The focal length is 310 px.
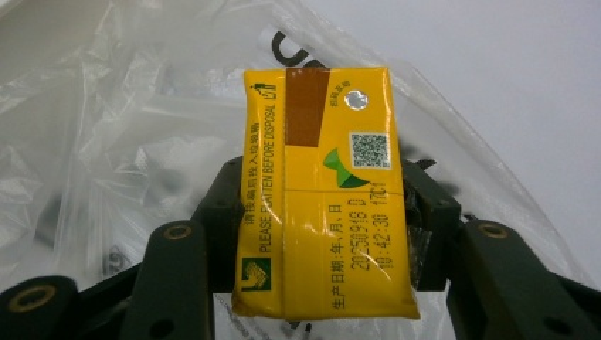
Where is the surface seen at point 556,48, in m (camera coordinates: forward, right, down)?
(0.211, 0.176, -0.083)

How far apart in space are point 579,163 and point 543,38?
0.296 feet

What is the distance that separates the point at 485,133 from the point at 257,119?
6.66 inches

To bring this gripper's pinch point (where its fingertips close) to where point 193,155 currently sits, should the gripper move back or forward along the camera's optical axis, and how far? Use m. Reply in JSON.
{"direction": "forward", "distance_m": 0.072}

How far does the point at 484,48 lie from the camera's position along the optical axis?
21.0 cm

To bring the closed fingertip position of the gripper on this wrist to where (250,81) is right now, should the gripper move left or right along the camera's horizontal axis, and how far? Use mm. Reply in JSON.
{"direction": "left", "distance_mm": 23}

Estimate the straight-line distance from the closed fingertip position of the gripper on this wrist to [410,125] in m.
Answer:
0.110

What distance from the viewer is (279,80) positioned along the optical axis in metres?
0.089

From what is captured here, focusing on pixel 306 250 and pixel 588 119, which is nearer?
pixel 306 250

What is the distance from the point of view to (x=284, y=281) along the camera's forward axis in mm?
73

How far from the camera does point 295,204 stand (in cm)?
7.8

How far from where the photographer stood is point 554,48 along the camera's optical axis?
0.691 ft

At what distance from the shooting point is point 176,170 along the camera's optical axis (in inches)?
7.15

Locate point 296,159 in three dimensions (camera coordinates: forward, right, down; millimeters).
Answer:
(81, -1, -3)

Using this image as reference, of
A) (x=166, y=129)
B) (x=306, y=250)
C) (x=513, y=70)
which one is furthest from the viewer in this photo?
(x=513, y=70)

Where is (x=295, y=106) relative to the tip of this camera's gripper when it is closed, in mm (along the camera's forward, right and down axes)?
(-26, -10, -24)

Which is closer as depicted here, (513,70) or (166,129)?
(166,129)

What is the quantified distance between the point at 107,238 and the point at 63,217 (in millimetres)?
29

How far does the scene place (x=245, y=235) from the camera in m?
0.076

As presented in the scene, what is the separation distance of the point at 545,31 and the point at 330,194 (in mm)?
236

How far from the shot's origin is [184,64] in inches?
7.72

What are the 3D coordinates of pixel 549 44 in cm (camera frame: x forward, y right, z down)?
(21.1, 17.2, -8.6)

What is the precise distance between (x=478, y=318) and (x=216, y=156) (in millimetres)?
155

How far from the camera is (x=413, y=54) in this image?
20.9 cm

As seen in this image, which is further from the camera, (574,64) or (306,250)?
(574,64)

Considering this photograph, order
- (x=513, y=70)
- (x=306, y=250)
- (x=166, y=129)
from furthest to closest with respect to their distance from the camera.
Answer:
(x=513, y=70) → (x=166, y=129) → (x=306, y=250)

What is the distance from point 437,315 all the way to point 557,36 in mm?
207
